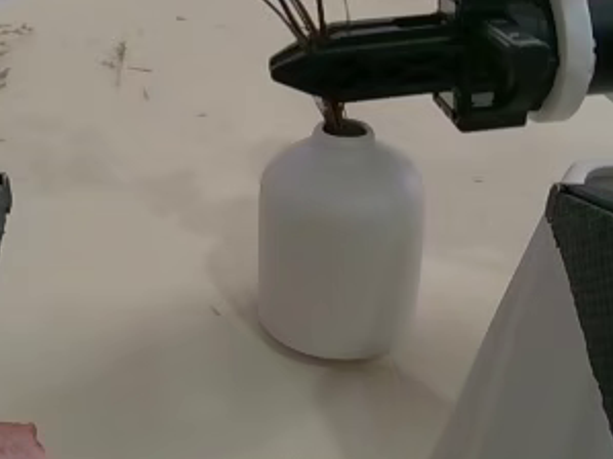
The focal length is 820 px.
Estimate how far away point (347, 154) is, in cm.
32.4
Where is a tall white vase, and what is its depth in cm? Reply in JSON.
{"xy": [341, 212], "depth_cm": 31.9}
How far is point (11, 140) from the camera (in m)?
0.546
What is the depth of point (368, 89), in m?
0.311
